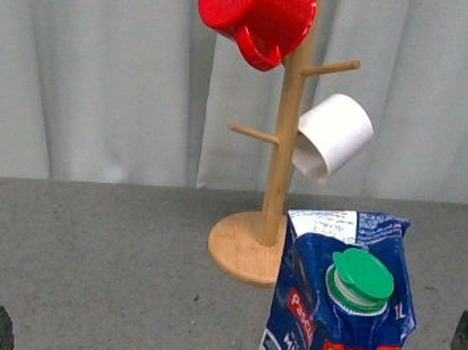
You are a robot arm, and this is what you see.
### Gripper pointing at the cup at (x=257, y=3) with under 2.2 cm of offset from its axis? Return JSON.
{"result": false}

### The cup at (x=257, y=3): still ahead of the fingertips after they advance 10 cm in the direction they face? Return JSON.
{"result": true}

